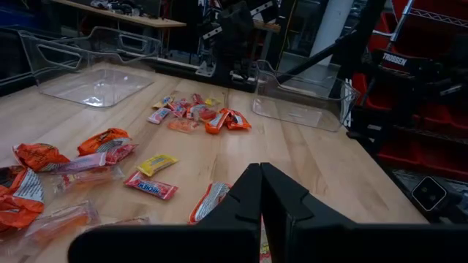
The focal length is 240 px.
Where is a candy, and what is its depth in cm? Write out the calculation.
Pixel: (159, 189)
Opposite edges: (129, 177), (173, 193)
Apparent size = √((173 - 129)² + (193 - 177)²) = 47 px
Physical size ≈ 6.1 cm
Distance = focal length · physical size / apparent size = 240 · 6.1 / 47 = 31.1 cm
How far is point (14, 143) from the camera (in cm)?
31.4
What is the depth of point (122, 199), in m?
0.271
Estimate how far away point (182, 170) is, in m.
0.339
